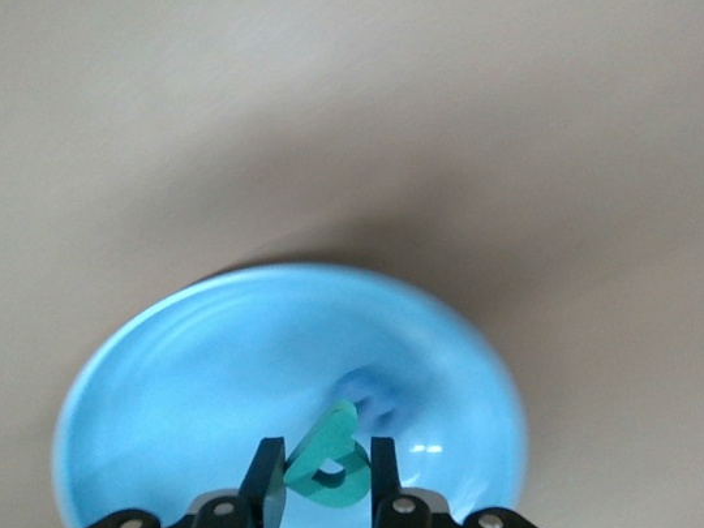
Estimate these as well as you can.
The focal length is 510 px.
Q: I'm wondering how far pixel (468,475) is from pixel (265,22). Measure in meters. Number only.
A: 0.214
Q: how far away is the blue plate at (170,374) from the camera in this shot
Measure in meters. Number only. Don't guess: give N/A if it isn't shown.
A: 0.215
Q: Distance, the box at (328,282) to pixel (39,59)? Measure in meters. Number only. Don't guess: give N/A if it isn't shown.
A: N/A
